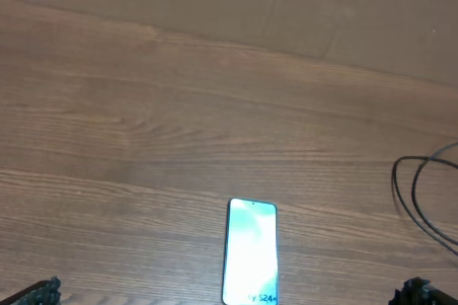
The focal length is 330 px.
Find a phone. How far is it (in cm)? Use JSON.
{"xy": [251, 232], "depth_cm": 48.8}
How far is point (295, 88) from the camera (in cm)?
67.0
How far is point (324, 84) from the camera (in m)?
0.696
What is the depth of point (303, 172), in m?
0.568
